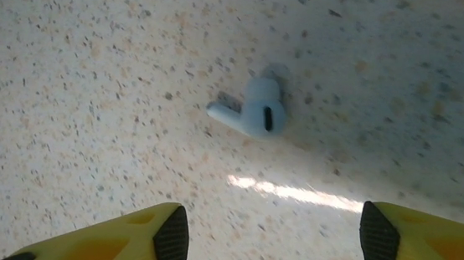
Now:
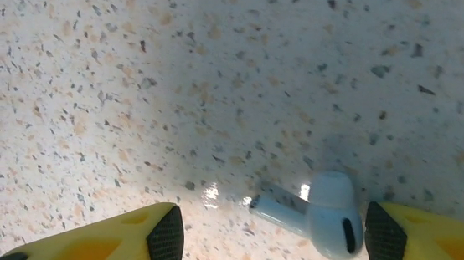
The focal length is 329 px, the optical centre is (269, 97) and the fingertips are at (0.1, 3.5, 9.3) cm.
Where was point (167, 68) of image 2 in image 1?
[159, 1]
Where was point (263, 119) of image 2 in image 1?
[222, 39]
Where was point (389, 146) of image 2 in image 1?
[309, 59]
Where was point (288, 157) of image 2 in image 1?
[238, 70]
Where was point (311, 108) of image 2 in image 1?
[254, 29]
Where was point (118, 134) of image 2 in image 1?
[121, 56]
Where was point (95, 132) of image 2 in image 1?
[105, 54]
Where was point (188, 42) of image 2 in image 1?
out of view
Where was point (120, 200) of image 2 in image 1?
[118, 110]
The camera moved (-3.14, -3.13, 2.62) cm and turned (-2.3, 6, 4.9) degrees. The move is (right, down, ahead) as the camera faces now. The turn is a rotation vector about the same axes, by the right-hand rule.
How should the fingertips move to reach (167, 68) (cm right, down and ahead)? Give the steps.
In image 1: (159, 1)
Lens distortion: small
Without the rotation = (159, 1) rotated by (2.3, -6, -4.9) degrees = (109, -6)
Parallax in y = -6 - 68 = -74 px
Pixels from centre = -6 - 97 = -103 px
Depth = (focal length * move down - pixels from centre * move ahead) / parallax = (329 * (-3.13) - (-103) * 2.62) / (-74) = (-1029.77 - (-269.86)) / (-74) = -759.91 / (-74) = 10.3 cm
Right of the camera = (x - centre x) * depth / focal length = (167 - 269) * 10.3 / 329 = -3.2 cm
Down from the camera = (y - centre y) * depth / focal length = (68 - 97) * 10.3 / 329 = -0.9 cm
From the fingertips = (right, down, depth) - fingertips = (-3.2, -0.9, 10.3) - (0.1, 3.5, 9.3) = (-3.3, -4.4, 1.0) cm
Would closing now pinch that exact spot? no
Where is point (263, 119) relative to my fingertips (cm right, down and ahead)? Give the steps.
In image 1: (222, 39)
Lens distortion: small
Without the rotation = (222, 39) rotated by (2.3, -6, -4.9) degrees = (180, 30)
Parallax in y = 30 - 119 = -89 px
Pixels from centre = 30 - 97 = -67 px
Depth = (focal length * move down - pixels from centre * move ahead) / parallax = (329 * (-3.13) - (-67) * 2.62) / (-89) = (-1029.77 - (-175.54)) / (-89) = -854.23 / (-89) = 9.6 cm
Right of the camera = (x - centre x) * depth / focal length = (263 - 269) * 9.6 / 329 = -0.2 cm
Down from the camera = (y - centre y) * depth / focal length = (119 - 97) * 9.6 / 329 = 0.6 cm
From the fingertips = (right, down, depth) - fingertips = (-0.2, 0.6, 9.6) - (0.1, 3.5, 9.3) = (-0.3, -2.9, 0.3) cm
Would closing now pinch that exact spot? no
